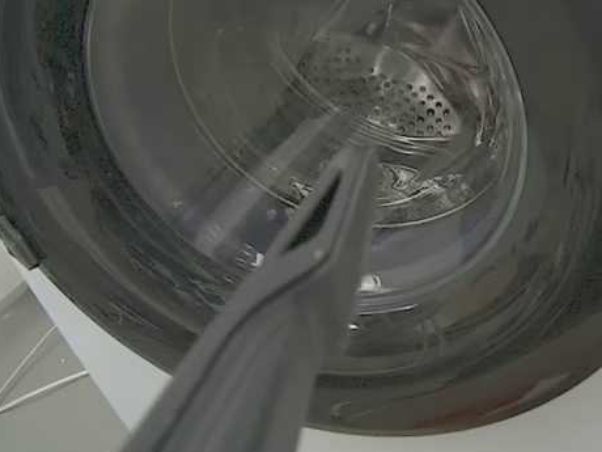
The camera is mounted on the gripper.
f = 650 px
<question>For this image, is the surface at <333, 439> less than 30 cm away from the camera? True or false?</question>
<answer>False</answer>
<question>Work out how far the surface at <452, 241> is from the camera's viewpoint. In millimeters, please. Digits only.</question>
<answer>463</answer>
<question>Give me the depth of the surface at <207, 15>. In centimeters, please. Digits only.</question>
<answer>46.3</answer>
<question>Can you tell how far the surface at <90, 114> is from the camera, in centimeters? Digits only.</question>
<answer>50.0</answer>
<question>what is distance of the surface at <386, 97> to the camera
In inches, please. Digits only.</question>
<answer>18.0</answer>
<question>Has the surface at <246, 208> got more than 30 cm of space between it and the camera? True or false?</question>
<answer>True</answer>
